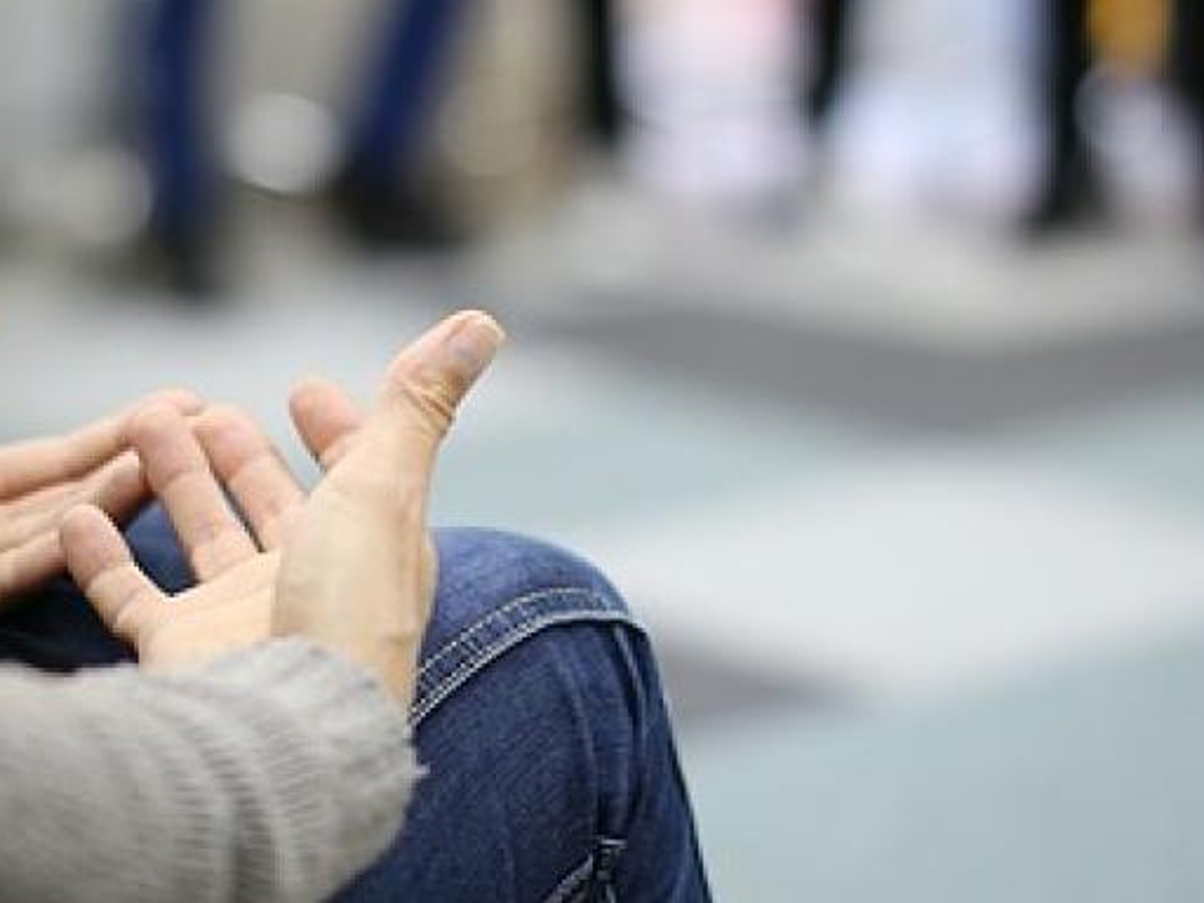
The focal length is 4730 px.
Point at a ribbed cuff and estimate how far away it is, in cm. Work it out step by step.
Location: (335, 739)
Edge pixels: (271, 640), (391, 843)
Span in pixels = √((391 − 271)² + (843 − 640)²) = 236 px
Actual span ≈ 7.2 cm
Depth = focal length × actual span ÷ span in pixels = 4730 × 7.2 ÷ 236 = 144.3 cm
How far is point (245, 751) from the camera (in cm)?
142.8
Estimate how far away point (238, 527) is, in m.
1.650
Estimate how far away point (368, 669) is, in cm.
148.6
